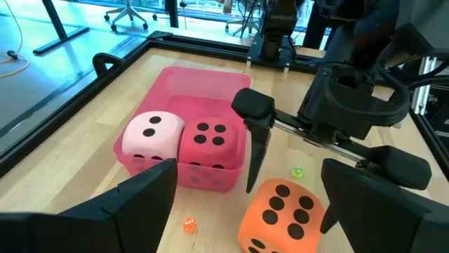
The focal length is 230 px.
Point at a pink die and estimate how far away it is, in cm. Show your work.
Location: (209, 139)
Edges: (181, 139), (237, 145)
Size in pixels = sqrt((237 - 181)^2 + (145 - 139)^2) = 56 px
Real size ≈ 7.9 cm
Depth = focal length * real size / size in pixels = 230 * 7.9 / 56 = 32.4 cm
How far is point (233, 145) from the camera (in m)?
0.314
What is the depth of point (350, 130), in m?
0.195
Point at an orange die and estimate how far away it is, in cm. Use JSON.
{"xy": [189, 225], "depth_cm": 30.2}
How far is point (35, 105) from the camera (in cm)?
173.1
